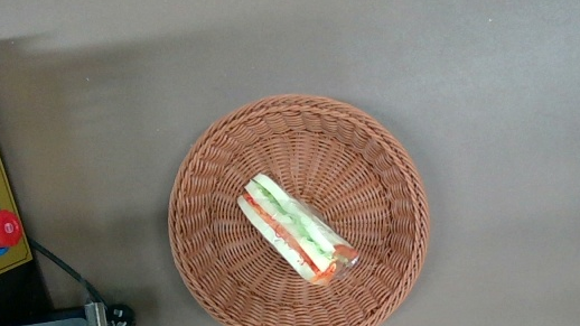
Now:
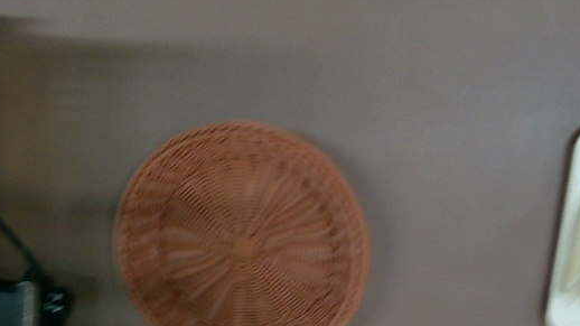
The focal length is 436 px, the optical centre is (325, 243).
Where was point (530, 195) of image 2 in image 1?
[571, 114]
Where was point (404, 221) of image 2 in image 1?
[451, 166]
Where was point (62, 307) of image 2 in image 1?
[125, 323]
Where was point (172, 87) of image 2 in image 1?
[193, 77]
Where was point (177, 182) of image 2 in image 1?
[219, 172]
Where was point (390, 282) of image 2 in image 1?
[447, 230]
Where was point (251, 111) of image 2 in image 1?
[278, 85]
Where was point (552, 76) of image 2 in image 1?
out of view
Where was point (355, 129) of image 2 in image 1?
[386, 83]
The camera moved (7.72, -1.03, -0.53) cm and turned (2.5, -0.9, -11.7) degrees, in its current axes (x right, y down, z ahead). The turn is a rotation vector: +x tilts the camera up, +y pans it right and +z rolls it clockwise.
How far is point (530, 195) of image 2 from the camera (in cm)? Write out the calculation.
Same point in image 1: (571, 114)
Lens distortion: small
Without the rotation = (571, 114) rotated by (-2.5, 0.9, 11.7) degrees = (597, 186)
Disparity in x = 597 - 530 = 67 px
Pixels from centre = 597 - 325 = 272 px
Depth = (focal length * move right - pixels from centre * move ahead) / disparity = (436 * 7.72 - 272 * (-0.53)) / 67 = (3365.92 - (-144.16)) / 67 = 3510.08 / 67 = 52.4 cm
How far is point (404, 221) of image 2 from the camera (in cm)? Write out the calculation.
Same point in image 1: (451, 166)
Lens distortion: small
Without the rotation = (451, 166) rotated by (-2.5, 0.9, 11.7) degrees = (469, 213)
Disparity in x = 469 - 404 = 65 px
Pixels from centre = 469 - 325 = 144 px
Depth = (focal length * move right - pixels from centre * move ahead) / disparity = (436 * 7.72 - 144 * (-0.53)) / 65 = (3365.92 - (-76.32)) / 65 = 3442.24 / 65 = 53.0 cm
